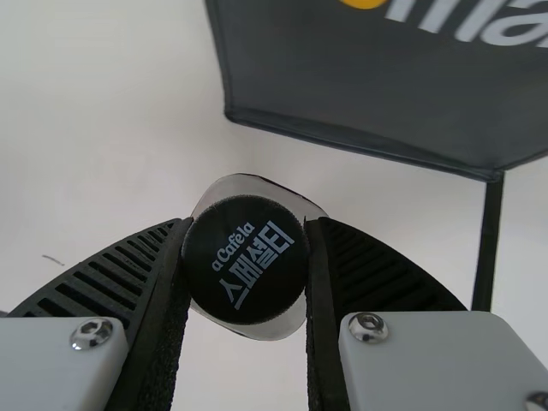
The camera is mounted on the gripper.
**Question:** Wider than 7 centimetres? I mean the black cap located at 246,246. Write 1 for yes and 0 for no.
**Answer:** 0

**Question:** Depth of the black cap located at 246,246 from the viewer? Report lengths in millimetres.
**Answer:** About 95 millimetres from the camera.

